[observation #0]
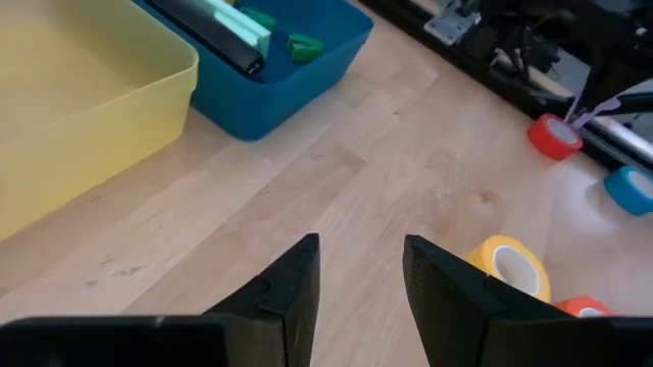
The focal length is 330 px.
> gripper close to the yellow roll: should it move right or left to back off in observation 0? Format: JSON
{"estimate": "left"}
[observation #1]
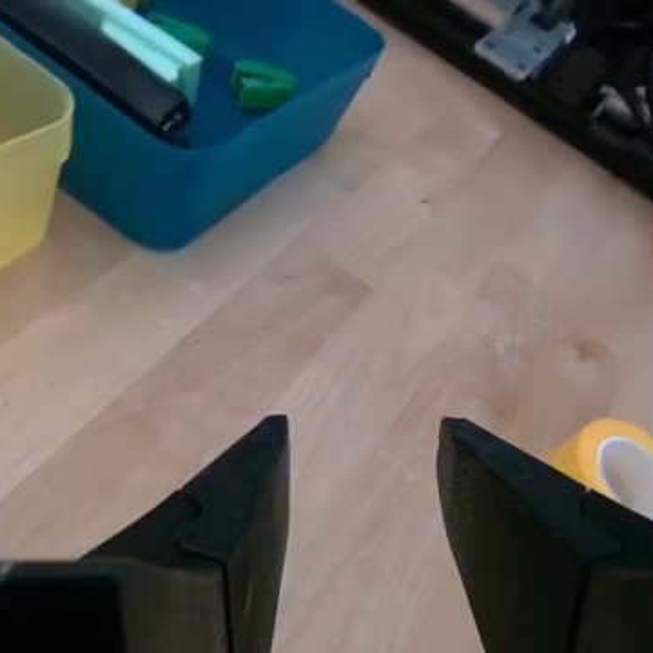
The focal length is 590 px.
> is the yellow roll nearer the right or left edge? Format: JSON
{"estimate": "right"}
